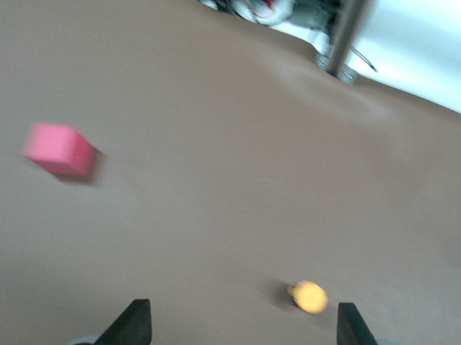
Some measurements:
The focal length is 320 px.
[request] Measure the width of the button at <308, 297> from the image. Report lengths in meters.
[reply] roughly 0.04m
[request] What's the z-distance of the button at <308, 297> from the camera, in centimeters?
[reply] 41cm from the camera.
